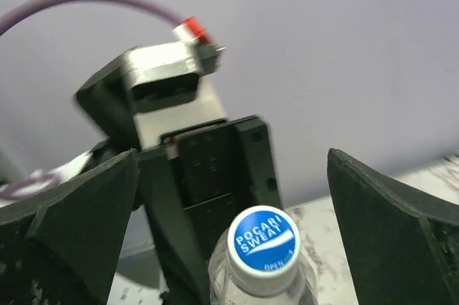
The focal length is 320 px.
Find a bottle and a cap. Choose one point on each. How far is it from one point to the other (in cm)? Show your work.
Bottle: at (260, 268), depth ≈ 12.1 cm
Cap: at (262, 235), depth ≈ 12.8 cm
Difference across the image ≈ 1.0 cm
Depth difference = 12.8 − 12.1 = 0.7 cm
Total distance = √(difference across the image² + depth difference²) = √(1.0² + 0.7²) = 1.2 cm
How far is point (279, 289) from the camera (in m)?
0.136
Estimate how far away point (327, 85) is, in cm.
69.7
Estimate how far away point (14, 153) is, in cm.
65.1
